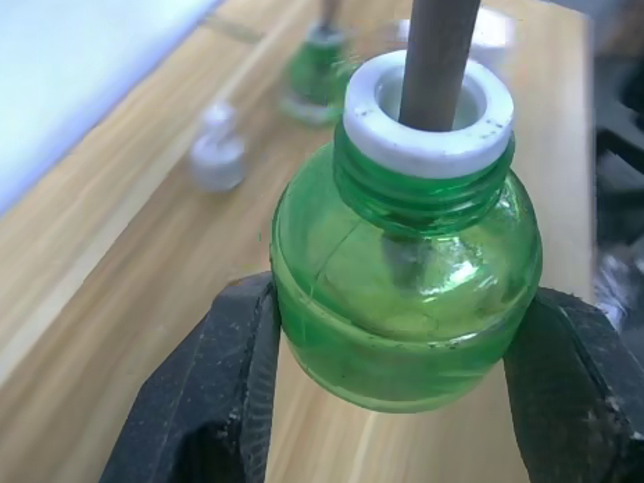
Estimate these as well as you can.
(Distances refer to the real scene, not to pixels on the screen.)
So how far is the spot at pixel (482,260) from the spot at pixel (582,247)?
Roughly 25.3 cm.

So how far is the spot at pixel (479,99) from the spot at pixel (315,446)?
Roughly 16.8 cm.

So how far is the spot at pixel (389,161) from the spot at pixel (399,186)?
Roughly 0.3 cm.

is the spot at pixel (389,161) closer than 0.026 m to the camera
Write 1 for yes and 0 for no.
0

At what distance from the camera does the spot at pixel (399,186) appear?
About 6.4 cm from the camera.

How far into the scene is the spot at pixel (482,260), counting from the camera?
Depth: 7.5 cm.

